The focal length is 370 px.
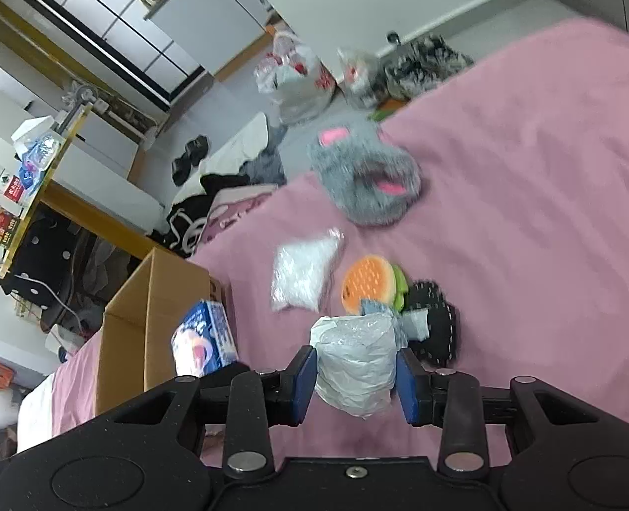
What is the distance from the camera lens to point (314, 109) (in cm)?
128.9

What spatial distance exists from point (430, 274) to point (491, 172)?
99 mm

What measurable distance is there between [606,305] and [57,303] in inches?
61.27

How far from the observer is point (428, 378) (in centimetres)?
9.5

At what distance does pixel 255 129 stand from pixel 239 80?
785 mm

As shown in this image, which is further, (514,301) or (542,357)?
(514,301)

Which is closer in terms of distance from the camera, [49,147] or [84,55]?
[49,147]

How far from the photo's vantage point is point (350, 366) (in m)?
0.136

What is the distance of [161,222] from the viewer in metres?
1.727

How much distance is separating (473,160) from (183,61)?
2972mm

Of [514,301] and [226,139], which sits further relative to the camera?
[226,139]

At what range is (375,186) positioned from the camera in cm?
30.3

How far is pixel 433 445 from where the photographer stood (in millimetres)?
207

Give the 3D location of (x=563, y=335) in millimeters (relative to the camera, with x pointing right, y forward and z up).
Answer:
(152, 186, -49)

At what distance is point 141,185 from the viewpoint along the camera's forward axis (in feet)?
7.529

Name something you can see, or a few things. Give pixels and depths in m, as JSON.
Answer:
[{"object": "grey plush", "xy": [368, 177], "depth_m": 0.295}]

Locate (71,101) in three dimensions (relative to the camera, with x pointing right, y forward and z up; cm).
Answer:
(-187.8, 218.3, 116.0)

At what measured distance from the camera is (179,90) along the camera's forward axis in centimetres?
274.7
